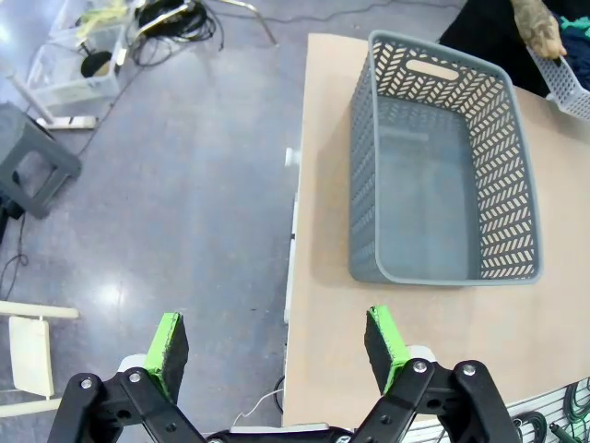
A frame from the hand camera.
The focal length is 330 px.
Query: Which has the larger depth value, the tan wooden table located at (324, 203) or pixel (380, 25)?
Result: pixel (380, 25)
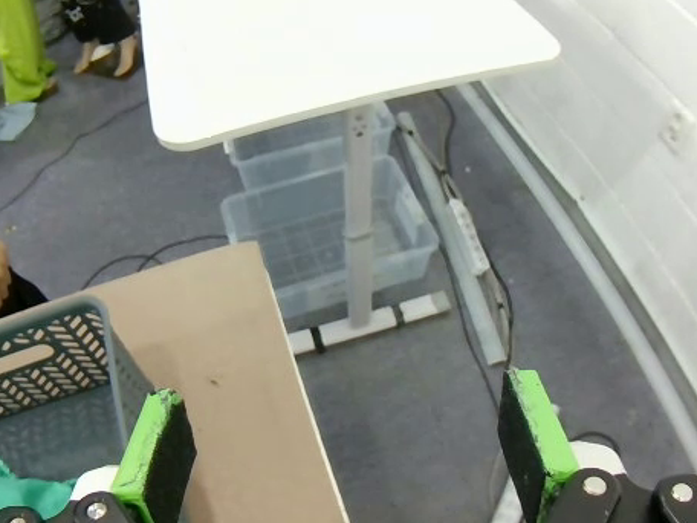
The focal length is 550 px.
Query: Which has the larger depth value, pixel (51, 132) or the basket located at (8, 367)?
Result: pixel (51, 132)
